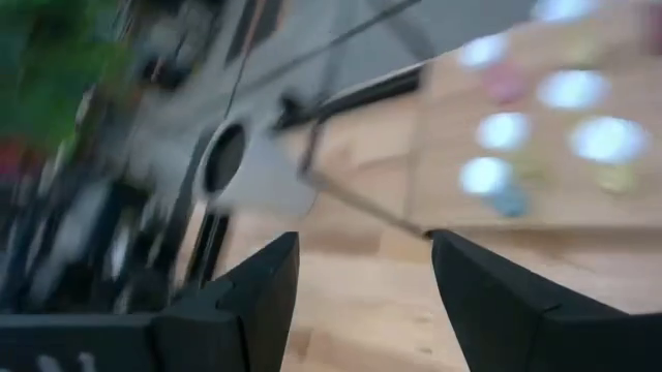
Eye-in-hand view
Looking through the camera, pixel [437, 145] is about 342 mm away.
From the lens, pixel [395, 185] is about 420 mm away.
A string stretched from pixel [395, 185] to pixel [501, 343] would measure 354 mm.
